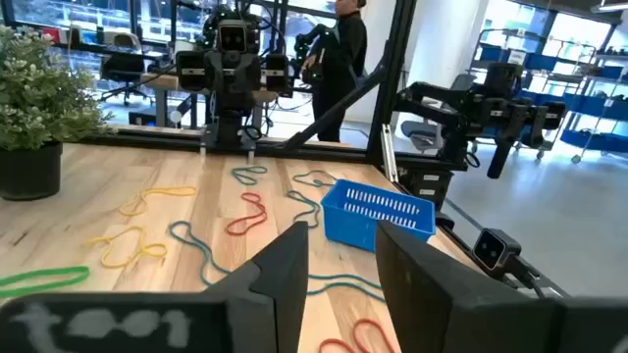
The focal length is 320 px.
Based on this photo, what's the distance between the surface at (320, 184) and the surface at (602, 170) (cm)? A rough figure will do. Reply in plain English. It's about 599 centimeters.
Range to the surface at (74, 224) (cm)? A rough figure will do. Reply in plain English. 40 centimeters from the camera.
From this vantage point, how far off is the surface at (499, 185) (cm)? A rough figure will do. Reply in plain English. Close to 348 centimeters.
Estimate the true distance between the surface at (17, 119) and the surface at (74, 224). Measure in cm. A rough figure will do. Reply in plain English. ~14 centimeters
